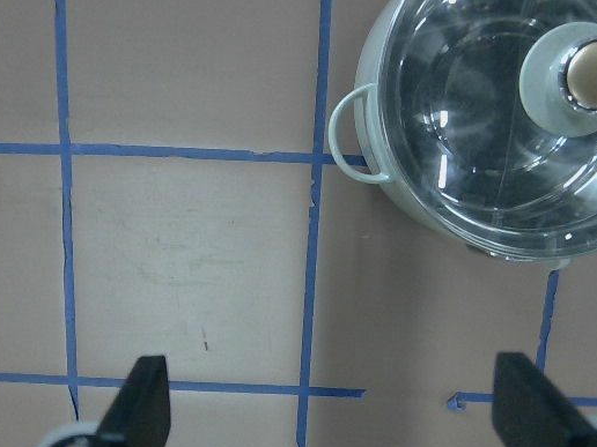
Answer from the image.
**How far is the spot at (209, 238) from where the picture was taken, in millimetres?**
about 525 millimetres

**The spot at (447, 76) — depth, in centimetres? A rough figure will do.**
about 46 centimetres

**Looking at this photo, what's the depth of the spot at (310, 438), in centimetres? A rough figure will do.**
about 56 centimetres

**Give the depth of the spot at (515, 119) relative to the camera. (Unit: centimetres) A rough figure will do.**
about 46 centimetres

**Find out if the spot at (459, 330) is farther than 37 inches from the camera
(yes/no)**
no

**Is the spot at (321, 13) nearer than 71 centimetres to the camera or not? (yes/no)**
yes

